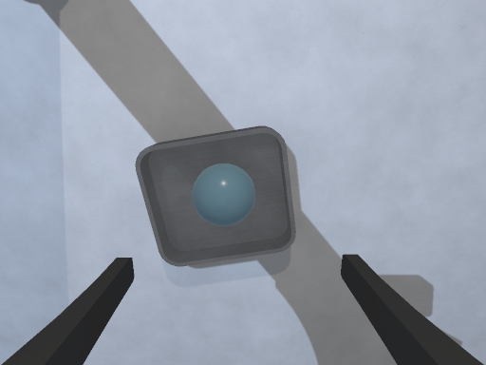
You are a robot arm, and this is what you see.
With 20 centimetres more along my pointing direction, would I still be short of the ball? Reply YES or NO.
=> NO
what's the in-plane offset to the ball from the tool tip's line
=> 1.1 centimetres to the left and 0.4 centimetres up.
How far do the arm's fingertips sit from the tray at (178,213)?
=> Around 16.7 centimetres, I'd say.
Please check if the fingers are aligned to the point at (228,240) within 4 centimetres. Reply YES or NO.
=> NO
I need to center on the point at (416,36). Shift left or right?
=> Pretty sure it's right.
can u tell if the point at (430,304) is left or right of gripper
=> Should be right.
